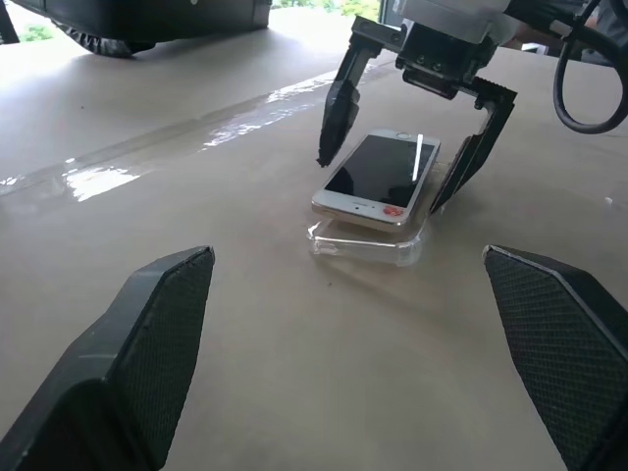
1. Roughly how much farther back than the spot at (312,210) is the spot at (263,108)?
My estimate is 13.2 centimetres.
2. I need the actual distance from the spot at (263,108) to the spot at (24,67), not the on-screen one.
It comes to 30.0 centimetres.
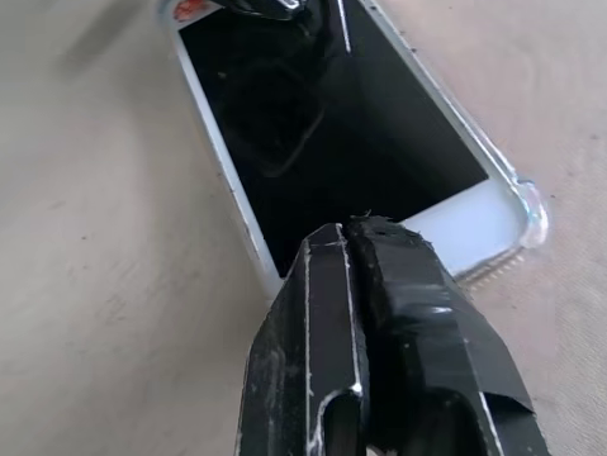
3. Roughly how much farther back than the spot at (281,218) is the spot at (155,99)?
My estimate is 3.1 centimetres.
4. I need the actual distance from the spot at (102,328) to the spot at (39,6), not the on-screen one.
It comes to 12.3 centimetres.
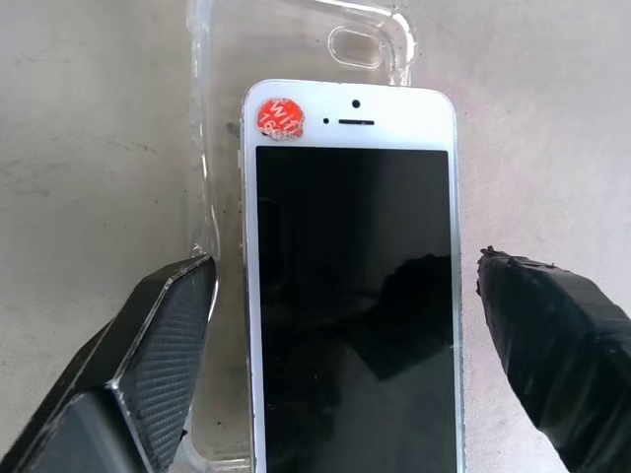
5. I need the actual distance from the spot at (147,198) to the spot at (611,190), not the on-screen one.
It comes to 14.6 centimetres.
